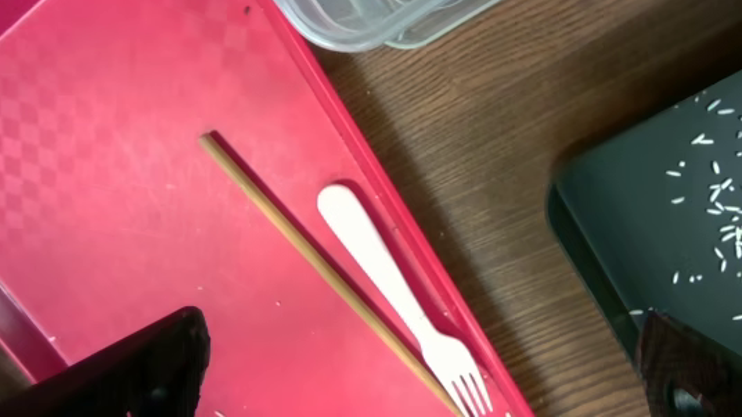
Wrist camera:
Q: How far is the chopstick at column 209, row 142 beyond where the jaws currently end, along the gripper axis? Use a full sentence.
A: The gripper's remaining advance to be level with the chopstick at column 209, row 142 is 16.1 centimeters.
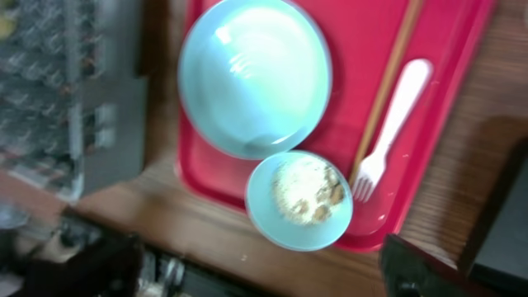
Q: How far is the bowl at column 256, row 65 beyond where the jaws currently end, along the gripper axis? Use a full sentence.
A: The gripper's remaining advance to be level with the bowl at column 256, row 65 is 25.9 centimeters.
